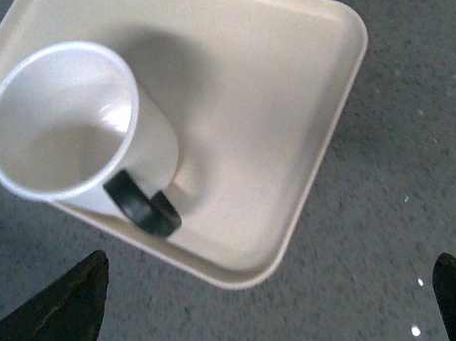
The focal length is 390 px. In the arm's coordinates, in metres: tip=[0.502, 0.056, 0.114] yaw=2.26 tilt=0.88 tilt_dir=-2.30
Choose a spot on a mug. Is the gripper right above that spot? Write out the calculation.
Mug: at (77, 137)
Where the gripper would land: (291, 295)
Gap right in the picture ≈ -0.137 m
Gap up in the picture ≈ 0.098 m
Picture right, in the arm's axes = (cos(yaw), sin(yaw)) = (cos(2.26), sin(2.26)) = (-0.636, 0.772)
Picture up, in the arm's axes = (-sin(yaw), cos(yaw)) = (-0.772, -0.636)
Move = gap right × picture right + gap up × picture up = -0.137 × (-0.636, 0.772) + 0.098 × (-0.772, -0.636) = (0.011, -0.168) m
New position = tip + move = (0.502, 0.056) + (0.011, -0.168) = (0.513, -0.112) m
Distance to move = √(0.011² + (-0.168)²) = 0.168 m
Lined up (within 0.02 m)? 0.168 ≥ 0.02, so no
